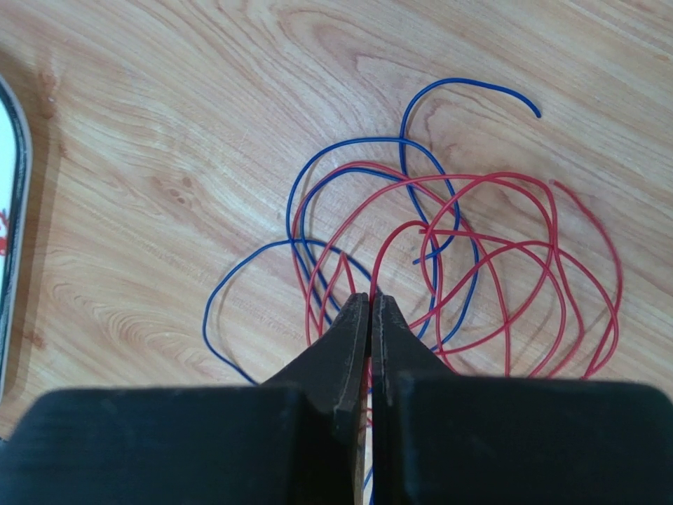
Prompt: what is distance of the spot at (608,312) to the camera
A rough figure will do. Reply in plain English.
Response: The distance from the camera to the spot at (608,312) is 20 centimetres.

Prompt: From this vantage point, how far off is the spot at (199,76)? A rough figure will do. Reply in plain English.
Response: In camera coordinates, the spot at (199,76) has a depth of 22 centimetres.

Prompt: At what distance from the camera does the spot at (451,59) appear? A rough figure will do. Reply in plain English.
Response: In this image, the depth of the spot at (451,59) is roughly 18 centimetres.

